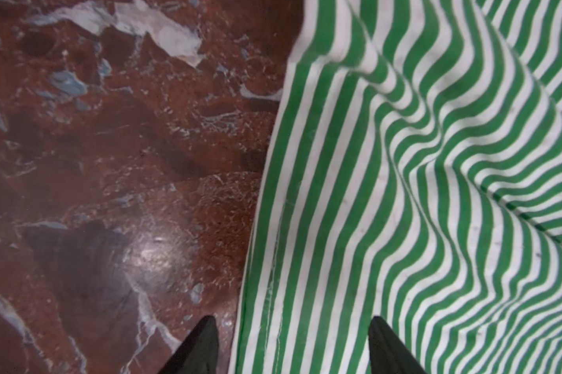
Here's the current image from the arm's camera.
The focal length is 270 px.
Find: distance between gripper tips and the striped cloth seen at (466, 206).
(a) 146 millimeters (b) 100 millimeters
(b) 100 millimeters
